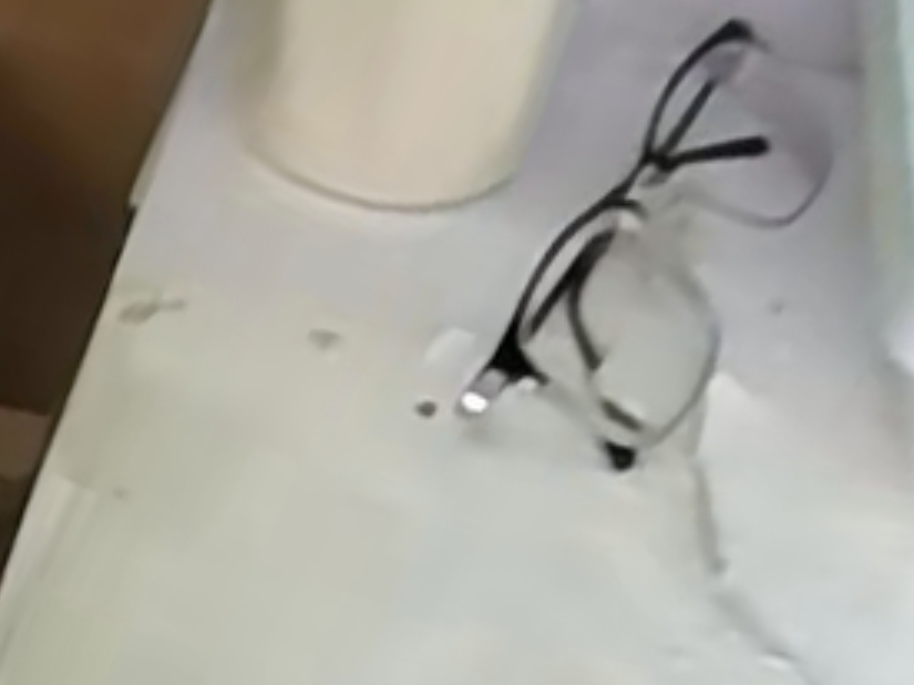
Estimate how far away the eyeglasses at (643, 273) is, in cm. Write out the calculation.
Endpoints: (723, 22), (487, 415)
Real size ~ 9.8 cm
Size in pixels = sqrt((723 - 487)**2 + (415 - 22)**2) = 458 px
Focal length ~ 1970 px
Distance = focal length * real size / size in pixels = 1970 * 9.8 / 458 = 42.2 cm
